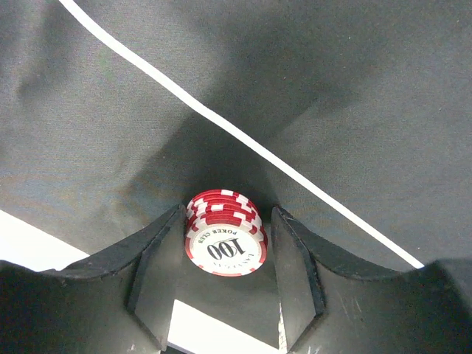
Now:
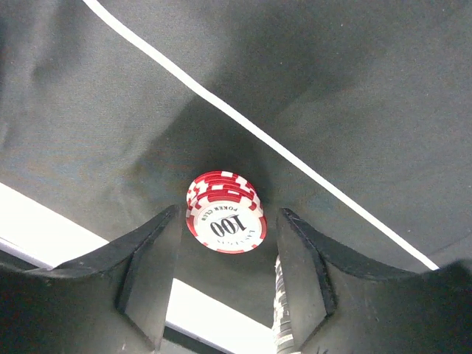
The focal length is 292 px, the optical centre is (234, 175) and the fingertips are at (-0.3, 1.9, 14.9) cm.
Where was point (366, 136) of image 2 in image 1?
[375, 152]
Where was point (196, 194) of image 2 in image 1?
[194, 213]
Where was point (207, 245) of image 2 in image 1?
[203, 267]
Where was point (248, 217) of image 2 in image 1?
[247, 241]
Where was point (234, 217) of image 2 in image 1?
[233, 240]
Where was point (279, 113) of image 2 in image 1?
[281, 129]
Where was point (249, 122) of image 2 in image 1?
[250, 138]
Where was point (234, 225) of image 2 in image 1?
[232, 248]
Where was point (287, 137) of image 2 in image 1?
[290, 154]
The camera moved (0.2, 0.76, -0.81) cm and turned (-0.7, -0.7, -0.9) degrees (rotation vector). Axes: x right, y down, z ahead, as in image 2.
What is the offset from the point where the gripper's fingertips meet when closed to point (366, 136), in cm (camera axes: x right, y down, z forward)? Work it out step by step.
Same point in image 1: (375, 152)
Lens distortion: small
Without the rotation = (375, 152) rotated by (0.7, 0.7, 0.9) degrees = (380, 151)
Shift in y = 151 - 136 = 15 px
Pixels from centre = 151 - 175 = -24 px
Depth = (focal length * move down - pixels from centre * move ahead) / shift = (292 * 0.76 - (-24) * (-0.81)) / 15 = (221.92 - 19.44) / 15 = 202.48 / 15 = 13.5 cm
Right of the camera = (x - centre x) * depth / focal length = (366 - 234) * 13.5 / 292 = 6.1 cm
Down from the camera = (y - centre y) * depth / focal length = (136 - 175) * 13.5 / 292 = -1.8 cm
From the fingertips = (right, down, depth) - fingertips = (6.1, -1.8, 13.5) - (-0.3, 1.9, 14.9) = (6.4, -3.7, -1.4) cm
Between the fingers? no
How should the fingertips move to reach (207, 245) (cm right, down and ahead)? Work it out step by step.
Same point in image 1: (203, 267)
Lens distortion: small
Without the rotation = (203, 267) rotated by (0.7, 0.7, 0.9) degrees = (205, 263)
Shift in y = 263 - 245 = 18 px
Pixels from centre = 263 - 175 = 88 px
Depth = (focal length * move down - pixels from centre * move ahead) / shift = (292 * 0.76 - 88 * (-0.81)) / 18 = (221.92 - (-71.28)) / 18 = 293.2 / 18 = 16.3 cm
Right of the camera = (x - centre x) * depth / focal length = (207 - 234) * 16.3 / 292 = -1.5 cm
Down from the camera = (y - centre y) * depth / focal length = (245 - 175) * 16.3 / 292 = 3.9 cm
From the fingertips = (right, down, depth) - fingertips = (-1.5, 3.9, 16.3) - (-0.3, 1.9, 14.9) = (-1.2, 2.0, 1.4) cm
Between the fingers? no
